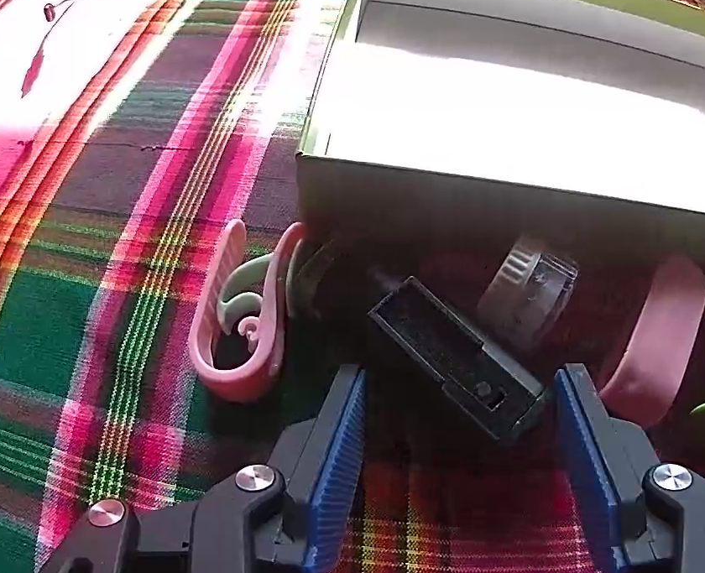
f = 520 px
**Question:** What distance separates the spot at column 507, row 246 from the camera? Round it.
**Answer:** Around 14 centimetres.

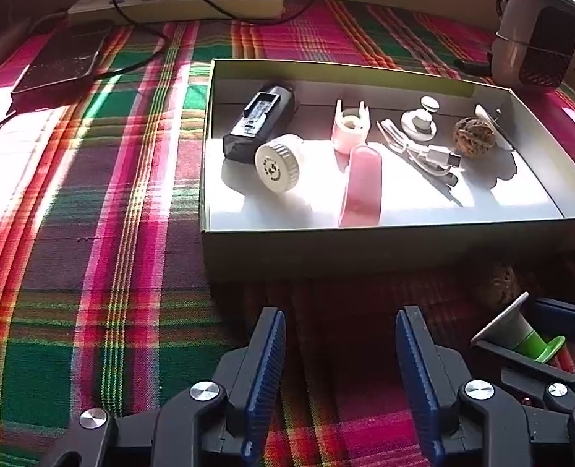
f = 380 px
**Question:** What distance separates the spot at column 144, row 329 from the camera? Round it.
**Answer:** Around 15 centimetres.

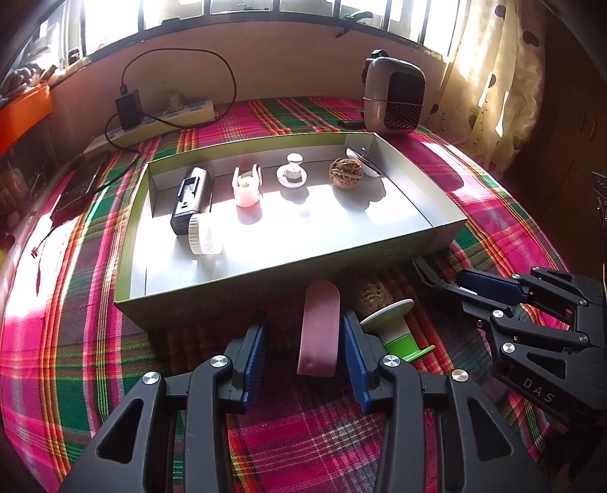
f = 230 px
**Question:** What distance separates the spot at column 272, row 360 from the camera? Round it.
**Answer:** Around 12 centimetres.

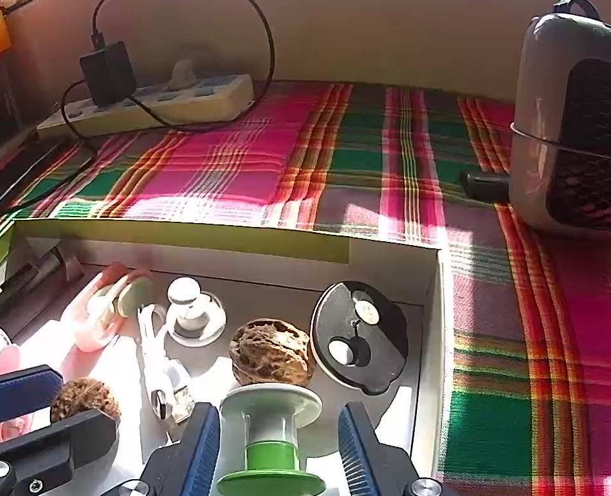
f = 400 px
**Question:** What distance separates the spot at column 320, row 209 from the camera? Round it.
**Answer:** Around 23 centimetres.

